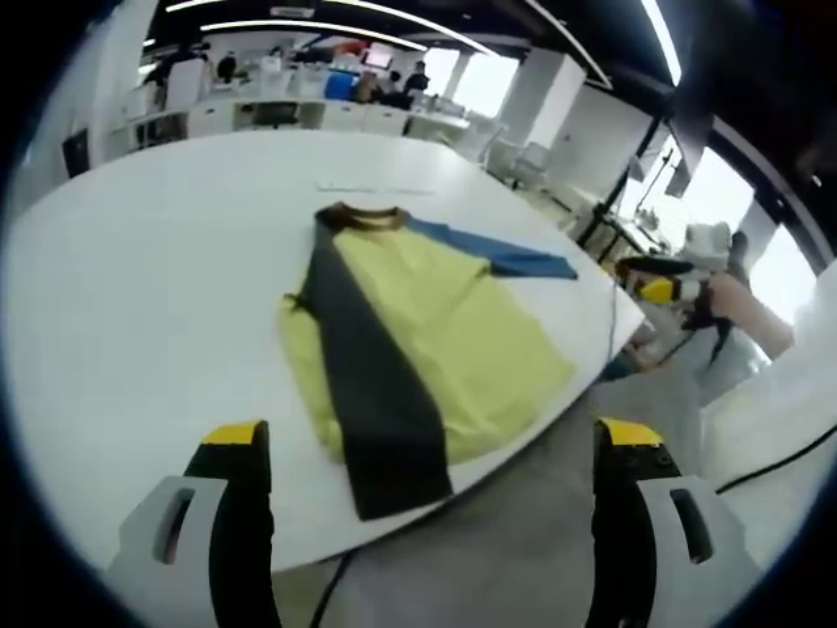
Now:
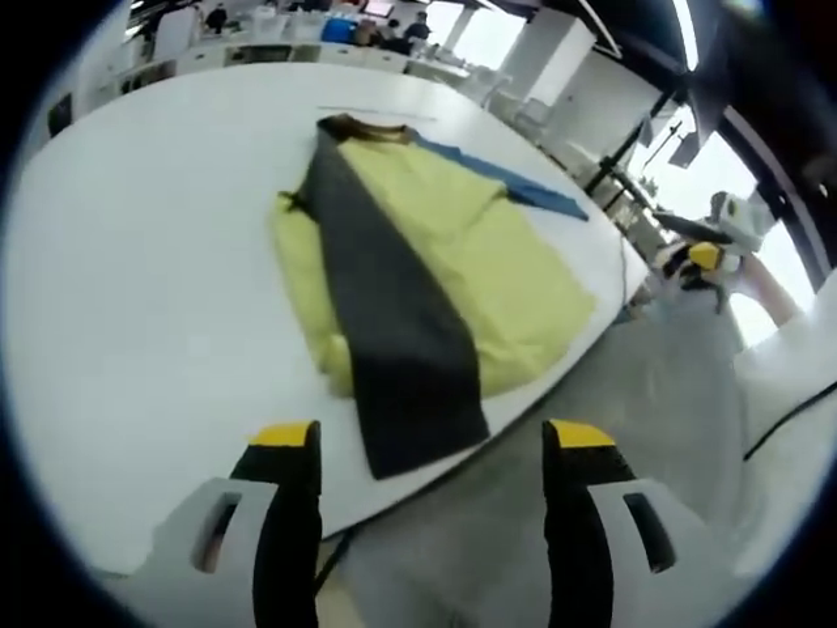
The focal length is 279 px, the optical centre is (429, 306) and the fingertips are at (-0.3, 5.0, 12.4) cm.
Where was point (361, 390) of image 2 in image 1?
[351, 460]
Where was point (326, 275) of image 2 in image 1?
[325, 371]
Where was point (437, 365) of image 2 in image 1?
[410, 443]
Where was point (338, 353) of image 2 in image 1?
[333, 433]
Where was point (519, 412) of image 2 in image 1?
[487, 472]
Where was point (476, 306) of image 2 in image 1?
[449, 390]
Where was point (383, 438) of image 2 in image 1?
[368, 493]
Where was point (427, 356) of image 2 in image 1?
[402, 437]
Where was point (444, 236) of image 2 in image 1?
[425, 325]
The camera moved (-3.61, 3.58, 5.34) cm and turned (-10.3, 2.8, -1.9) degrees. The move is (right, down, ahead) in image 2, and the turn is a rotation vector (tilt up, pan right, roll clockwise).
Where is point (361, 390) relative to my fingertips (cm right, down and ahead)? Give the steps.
Match in image 1: (351, 460)
Lens distortion: too large to triangulate
Depth ≈ 15.4 cm
Right of the camera ≈ -4.0 cm
Down from the camera ≈ 4.9 cm
Offset = (right, down, depth) - fingertips = (-4.0, 4.9, 15.4) - (-0.3, 5.0, 12.4) = (-3.7, -0.1, 3.0) cm
Would closing now pinch that exact spot? no
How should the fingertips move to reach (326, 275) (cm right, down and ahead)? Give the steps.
Match in image 1: (325, 371)
Lens distortion: too large to triangulate
Depth ≈ 19.9 cm
Right of the camera ≈ -7.8 cm
Down from the camera ≈ -2.4 cm
Offset = (right, down, depth) - fingertips = (-7.8, -2.4, 19.9) - (-0.3, 5.0, 12.4) = (-7.5, -7.4, 7.5) cm
Would closing now pinch that exact spot? no
